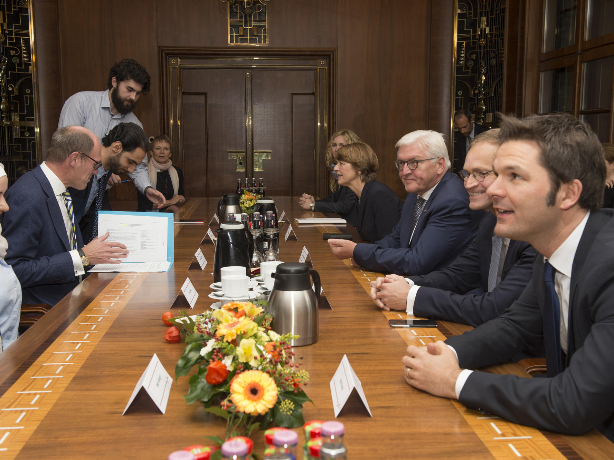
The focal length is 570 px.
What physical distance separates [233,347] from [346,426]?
0.92 ft

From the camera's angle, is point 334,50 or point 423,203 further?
point 334,50

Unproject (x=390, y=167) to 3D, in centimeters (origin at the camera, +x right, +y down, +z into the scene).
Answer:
(112, -84, 770)

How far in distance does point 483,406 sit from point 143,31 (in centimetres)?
700

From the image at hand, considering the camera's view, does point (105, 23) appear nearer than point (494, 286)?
No

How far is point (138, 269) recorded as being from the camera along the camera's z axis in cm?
257

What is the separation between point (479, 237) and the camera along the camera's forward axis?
7.49 ft

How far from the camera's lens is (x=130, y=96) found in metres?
4.73

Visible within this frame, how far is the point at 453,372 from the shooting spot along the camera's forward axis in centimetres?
128

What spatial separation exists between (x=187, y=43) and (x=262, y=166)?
72.3 inches

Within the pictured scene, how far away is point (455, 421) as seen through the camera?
46.0 inches

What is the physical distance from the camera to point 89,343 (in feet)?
5.26

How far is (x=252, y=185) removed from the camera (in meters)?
7.18

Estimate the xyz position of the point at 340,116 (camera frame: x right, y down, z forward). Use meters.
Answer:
(0.44, -1.49, 7.51)

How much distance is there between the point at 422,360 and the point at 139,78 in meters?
4.06

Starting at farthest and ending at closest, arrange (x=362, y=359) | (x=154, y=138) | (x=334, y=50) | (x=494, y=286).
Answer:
(x=334, y=50), (x=154, y=138), (x=494, y=286), (x=362, y=359)

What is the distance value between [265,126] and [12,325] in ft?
19.0

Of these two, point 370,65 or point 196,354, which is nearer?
point 196,354

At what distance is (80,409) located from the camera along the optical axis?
1.19 meters

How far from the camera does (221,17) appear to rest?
23.6ft

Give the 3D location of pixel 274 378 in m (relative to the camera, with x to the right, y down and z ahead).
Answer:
(-0.06, 0.27, 1.05)

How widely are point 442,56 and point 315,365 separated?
6.65 m

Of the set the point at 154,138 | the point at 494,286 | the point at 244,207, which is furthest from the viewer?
the point at 154,138
